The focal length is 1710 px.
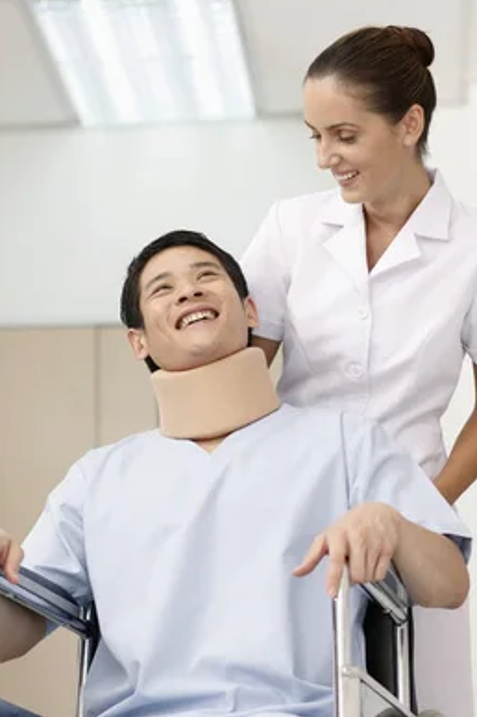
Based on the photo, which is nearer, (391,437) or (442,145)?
(391,437)

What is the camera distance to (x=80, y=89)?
18.1 ft

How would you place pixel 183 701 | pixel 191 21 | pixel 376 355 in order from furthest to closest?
pixel 191 21 > pixel 376 355 > pixel 183 701

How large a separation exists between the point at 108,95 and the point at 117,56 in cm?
26

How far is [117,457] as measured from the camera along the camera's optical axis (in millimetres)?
2153

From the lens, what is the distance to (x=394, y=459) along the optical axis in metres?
2.05

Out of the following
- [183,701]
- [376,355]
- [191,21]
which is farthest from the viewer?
[191,21]

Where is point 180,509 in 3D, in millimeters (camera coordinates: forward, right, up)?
(2038, -69, -178)

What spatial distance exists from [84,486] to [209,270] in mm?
319

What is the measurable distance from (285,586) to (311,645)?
7cm

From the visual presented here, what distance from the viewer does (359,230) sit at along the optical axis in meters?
2.33

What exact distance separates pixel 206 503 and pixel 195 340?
0.22 meters

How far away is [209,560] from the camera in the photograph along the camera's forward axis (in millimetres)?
2001

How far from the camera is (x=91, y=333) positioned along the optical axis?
558 cm

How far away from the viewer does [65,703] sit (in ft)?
17.6

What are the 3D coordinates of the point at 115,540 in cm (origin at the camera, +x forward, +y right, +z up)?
(207, -15, -22)

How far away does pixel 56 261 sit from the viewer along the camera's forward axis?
221 inches

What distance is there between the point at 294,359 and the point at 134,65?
10.5 feet

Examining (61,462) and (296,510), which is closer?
(296,510)

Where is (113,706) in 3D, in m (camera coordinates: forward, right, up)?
(2.00, -0.14, -0.40)

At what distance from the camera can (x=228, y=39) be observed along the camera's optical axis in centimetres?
517

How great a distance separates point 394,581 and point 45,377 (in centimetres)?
374
